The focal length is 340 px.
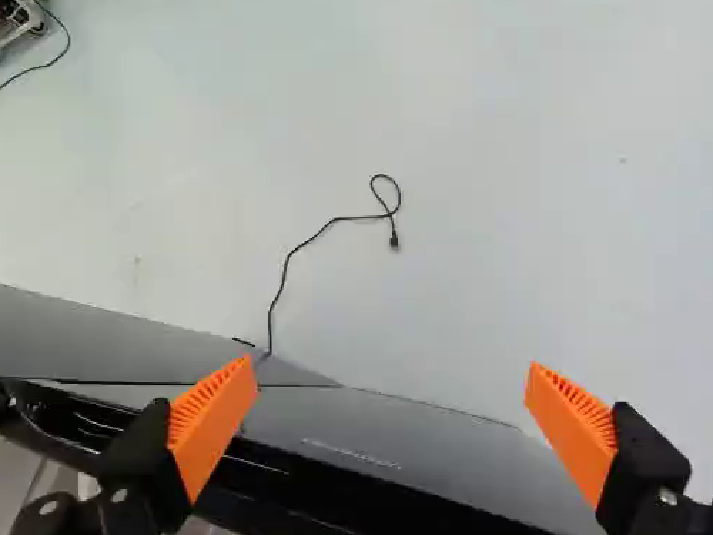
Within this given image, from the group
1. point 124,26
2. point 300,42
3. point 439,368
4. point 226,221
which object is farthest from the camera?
point 124,26

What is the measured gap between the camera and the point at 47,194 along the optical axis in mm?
1650

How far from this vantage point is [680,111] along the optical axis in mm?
992

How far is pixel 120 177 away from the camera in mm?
1560

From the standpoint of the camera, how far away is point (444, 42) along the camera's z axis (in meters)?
1.349

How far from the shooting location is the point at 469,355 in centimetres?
91.7

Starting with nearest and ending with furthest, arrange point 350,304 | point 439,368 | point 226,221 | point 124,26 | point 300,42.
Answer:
point 439,368
point 350,304
point 226,221
point 300,42
point 124,26

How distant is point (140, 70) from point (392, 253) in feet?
5.211

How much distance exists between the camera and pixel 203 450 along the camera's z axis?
0.433ft

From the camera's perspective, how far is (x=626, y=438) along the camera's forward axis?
0.343ft

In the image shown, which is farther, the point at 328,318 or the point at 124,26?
the point at 124,26

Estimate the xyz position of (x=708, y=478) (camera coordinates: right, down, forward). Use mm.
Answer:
(811, 487, 655)

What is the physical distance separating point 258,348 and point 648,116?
1.439 m

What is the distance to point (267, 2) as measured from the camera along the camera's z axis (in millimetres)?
1725

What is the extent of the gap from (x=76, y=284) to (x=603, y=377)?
1.827 m

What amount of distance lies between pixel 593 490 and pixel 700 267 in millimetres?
1112

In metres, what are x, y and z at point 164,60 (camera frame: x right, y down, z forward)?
(-0.888, -0.960, 1.767)

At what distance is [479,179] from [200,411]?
1128 mm

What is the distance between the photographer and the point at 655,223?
90.0 centimetres

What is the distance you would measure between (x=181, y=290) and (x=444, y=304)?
91.5 centimetres

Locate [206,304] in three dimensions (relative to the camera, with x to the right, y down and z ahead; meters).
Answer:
(-0.508, 0.132, 1.224)

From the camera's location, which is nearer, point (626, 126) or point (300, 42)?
point (626, 126)

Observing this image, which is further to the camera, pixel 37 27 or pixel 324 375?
pixel 37 27
